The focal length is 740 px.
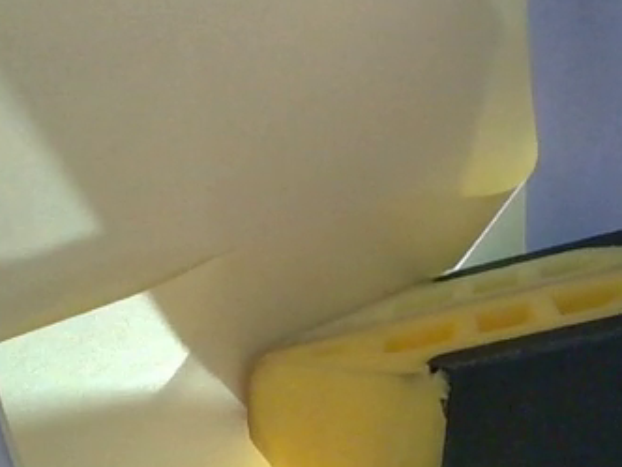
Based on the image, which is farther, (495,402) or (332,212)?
(332,212)

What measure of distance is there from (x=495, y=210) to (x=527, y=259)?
15mm

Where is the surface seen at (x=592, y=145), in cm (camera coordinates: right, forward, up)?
(5.8, 14.9, 1.8)

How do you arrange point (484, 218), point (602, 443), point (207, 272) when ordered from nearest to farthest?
1. point (602, 443)
2. point (207, 272)
3. point (484, 218)

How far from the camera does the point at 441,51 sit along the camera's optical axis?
0.400ft

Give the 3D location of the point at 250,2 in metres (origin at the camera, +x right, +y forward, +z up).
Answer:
(-0.008, 0.102, 0.031)

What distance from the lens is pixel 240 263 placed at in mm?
111

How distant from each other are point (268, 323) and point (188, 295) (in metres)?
0.015

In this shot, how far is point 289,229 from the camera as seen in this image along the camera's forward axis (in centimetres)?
11.4

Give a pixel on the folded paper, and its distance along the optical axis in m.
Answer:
(177, 117), 0.100 m

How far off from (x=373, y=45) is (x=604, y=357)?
5.9 centimetres

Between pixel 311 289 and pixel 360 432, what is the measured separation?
31 mm

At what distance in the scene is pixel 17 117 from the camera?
3.54 inches

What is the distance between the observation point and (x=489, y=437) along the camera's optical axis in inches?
3.35

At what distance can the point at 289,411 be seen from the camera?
0.107m

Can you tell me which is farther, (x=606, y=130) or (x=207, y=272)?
(x=606, y=130)

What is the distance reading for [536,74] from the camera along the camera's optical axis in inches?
5.32

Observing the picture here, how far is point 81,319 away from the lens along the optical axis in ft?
0.328
